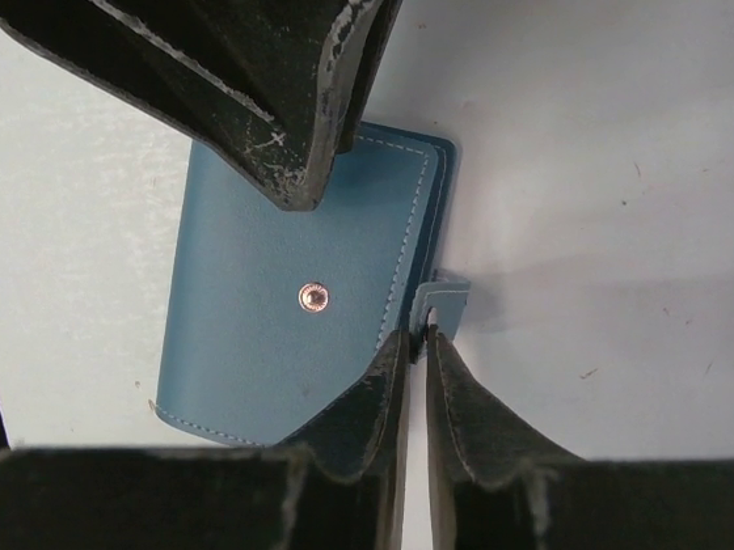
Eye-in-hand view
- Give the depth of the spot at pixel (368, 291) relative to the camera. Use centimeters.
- Around 16.9 cm
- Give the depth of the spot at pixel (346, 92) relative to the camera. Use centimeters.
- Around 10.9 cm
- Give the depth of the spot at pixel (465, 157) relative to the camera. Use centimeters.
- Around 17.7 cm
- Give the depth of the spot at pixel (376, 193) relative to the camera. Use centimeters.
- Around 16.6 cm
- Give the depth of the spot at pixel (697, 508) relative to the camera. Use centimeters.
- Around 3.0 cm
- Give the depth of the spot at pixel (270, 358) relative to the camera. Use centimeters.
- Around 17.6 cm
